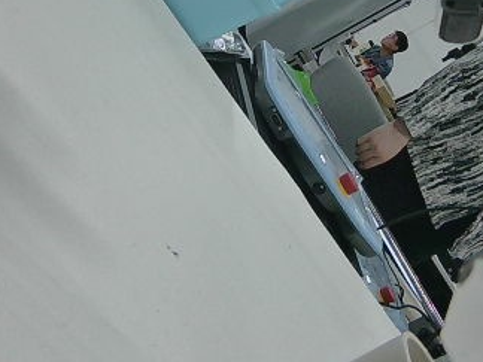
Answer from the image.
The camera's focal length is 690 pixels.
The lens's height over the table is 14.3 cm.
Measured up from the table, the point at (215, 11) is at 2.9 cm.
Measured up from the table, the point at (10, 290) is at 0.0 cm.
